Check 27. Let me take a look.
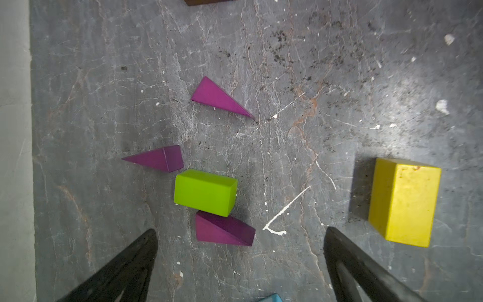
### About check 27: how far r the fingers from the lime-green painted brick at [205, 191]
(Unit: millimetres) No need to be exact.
The separation between the fingertips and the lime-green painted brick at [205, 191] measures 81mm.

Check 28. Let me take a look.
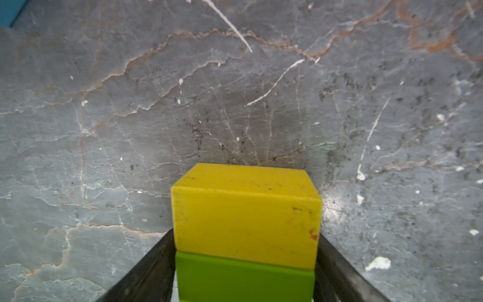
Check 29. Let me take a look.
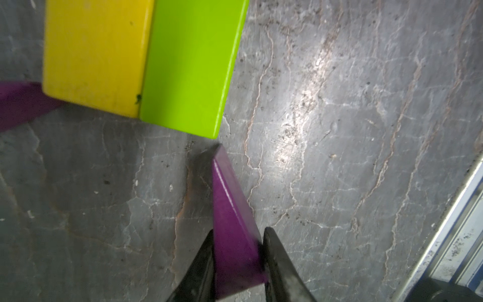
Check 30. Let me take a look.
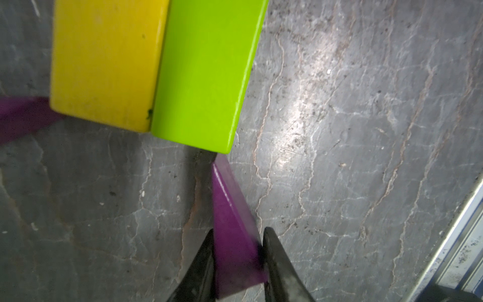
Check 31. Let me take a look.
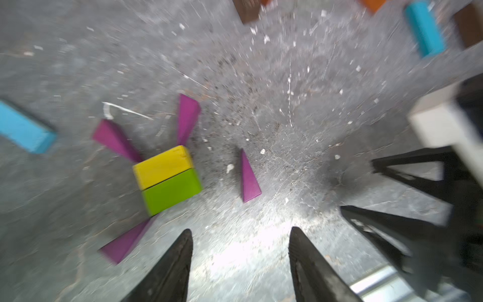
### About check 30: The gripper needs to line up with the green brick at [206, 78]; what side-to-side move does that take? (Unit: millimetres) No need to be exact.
The horizontal offset in the image from the tool tip to the green brick at [206, 78] is 11mm to the left.

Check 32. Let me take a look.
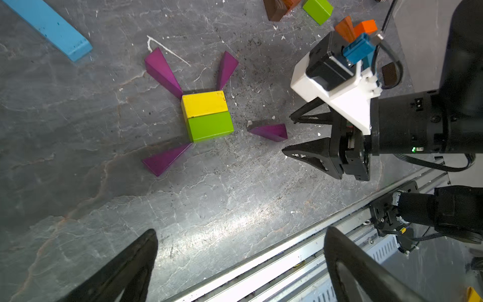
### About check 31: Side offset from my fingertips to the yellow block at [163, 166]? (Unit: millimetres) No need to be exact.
Laterally, the yellow block at [163, 166] lies away from the gripper tips by 92mm to the left.

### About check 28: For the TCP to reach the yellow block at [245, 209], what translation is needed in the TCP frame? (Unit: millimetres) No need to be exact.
I can touch the yellow block at [245, 209] with my fingertips by moving 2mm to the right, 38mm up and 15mm back.

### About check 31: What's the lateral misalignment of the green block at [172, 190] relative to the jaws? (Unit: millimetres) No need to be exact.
The left/right displacement of the green block at [172, 190] relative to the tool tip is 81mm to the left.

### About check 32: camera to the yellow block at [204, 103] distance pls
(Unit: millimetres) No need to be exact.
In camera coordinates, the yellow block at [204, 103] has a depth of 233mm.

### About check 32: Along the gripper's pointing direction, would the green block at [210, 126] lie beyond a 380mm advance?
No

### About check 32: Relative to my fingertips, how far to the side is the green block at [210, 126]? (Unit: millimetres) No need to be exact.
The left-right offset of the green block at [210, 126] with respect to the end effector is 42mm to the left.

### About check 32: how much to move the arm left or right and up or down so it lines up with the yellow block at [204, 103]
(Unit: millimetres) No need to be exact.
The in-plane displacement between the gripper axis and the yellow block at [204, 103] amounts to 50mm to the left and 30mm up.

